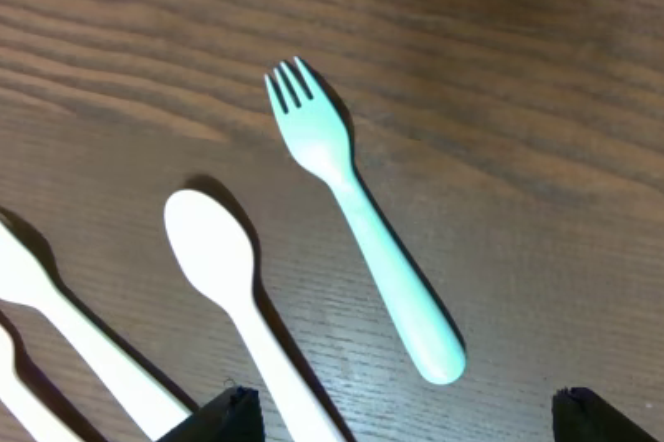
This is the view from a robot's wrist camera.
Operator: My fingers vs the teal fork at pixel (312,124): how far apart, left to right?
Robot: 3.7 cm to the left
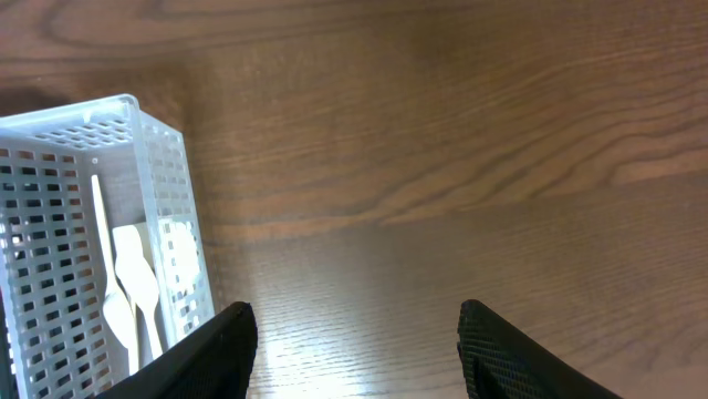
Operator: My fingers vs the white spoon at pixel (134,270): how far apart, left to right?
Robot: 20.5 cm to the left
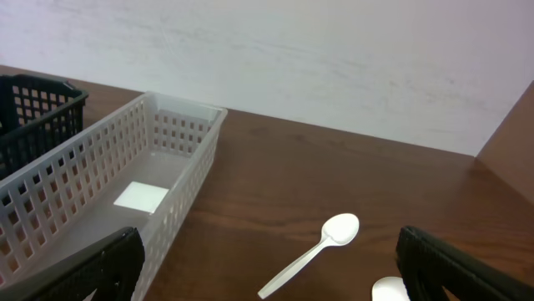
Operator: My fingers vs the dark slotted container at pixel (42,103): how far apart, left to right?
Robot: 30.4 cm to the left
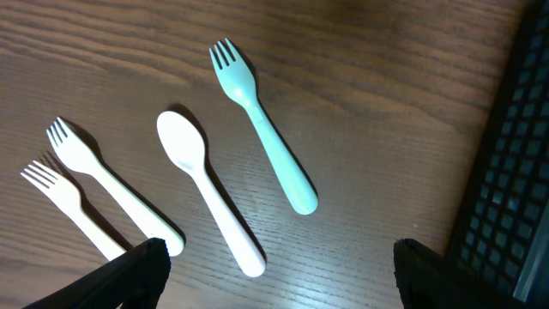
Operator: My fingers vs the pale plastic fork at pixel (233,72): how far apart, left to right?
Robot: 3.4 cm to the left
